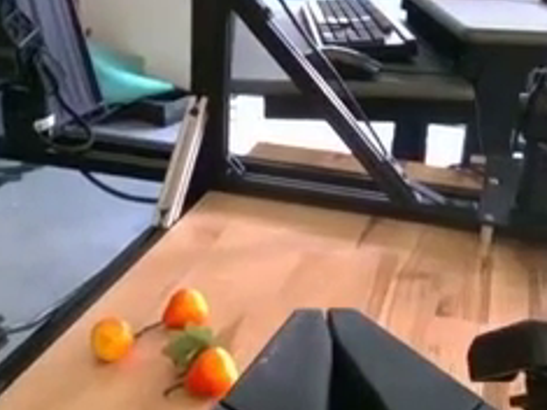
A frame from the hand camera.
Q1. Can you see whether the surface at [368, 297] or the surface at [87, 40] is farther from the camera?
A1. The surface at [87, 40].

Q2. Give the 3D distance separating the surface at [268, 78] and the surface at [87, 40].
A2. 294.7 cm.

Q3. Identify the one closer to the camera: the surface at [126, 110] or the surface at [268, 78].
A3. The surface at [268, 78].

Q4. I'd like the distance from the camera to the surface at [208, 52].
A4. 79.3 cm.

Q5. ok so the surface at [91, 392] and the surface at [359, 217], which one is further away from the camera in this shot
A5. The surface at [359, 217].

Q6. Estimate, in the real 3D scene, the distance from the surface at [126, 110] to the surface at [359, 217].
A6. 294.1 cm.

